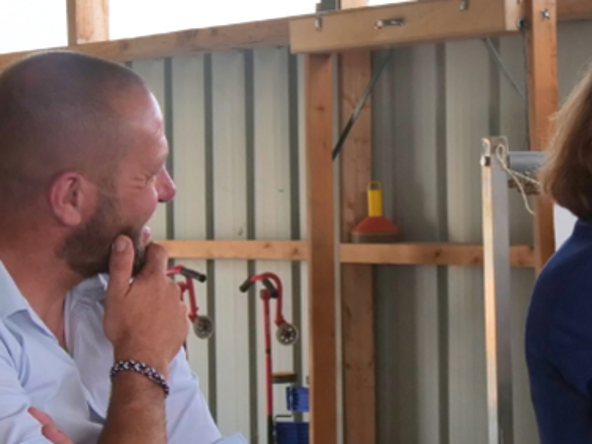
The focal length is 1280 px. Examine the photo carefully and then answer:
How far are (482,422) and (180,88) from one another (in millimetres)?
2604

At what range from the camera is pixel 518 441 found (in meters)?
5.52

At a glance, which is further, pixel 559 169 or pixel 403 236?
pixel 403 236

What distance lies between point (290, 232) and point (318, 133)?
3.50ft

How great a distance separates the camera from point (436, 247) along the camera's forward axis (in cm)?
562

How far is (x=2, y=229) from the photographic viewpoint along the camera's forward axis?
1.89m

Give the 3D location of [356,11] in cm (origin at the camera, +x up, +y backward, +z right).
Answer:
(84, -512, 24)

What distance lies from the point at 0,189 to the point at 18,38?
22.1 ft

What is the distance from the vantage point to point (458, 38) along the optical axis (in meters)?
5.24

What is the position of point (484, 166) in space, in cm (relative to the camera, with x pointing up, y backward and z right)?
(14, -327, 48)

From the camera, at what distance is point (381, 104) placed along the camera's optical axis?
6.05m

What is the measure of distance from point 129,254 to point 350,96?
165 inches

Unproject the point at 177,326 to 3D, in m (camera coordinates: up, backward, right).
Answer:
(-0.15, -1.84, -0.17)

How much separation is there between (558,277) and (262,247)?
15.1ft

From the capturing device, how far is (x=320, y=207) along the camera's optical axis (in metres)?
5.68

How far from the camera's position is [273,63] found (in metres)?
6.57

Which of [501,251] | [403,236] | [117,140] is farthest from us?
[403,236]

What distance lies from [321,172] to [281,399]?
148cm

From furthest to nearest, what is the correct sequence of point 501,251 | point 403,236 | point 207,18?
point 207,18, point 403,236, point 501,251

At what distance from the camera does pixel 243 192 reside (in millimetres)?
6784

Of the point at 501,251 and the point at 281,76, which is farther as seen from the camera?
the point at 281,76

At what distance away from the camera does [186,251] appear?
6.94m

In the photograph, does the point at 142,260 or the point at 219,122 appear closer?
the point at 142,260
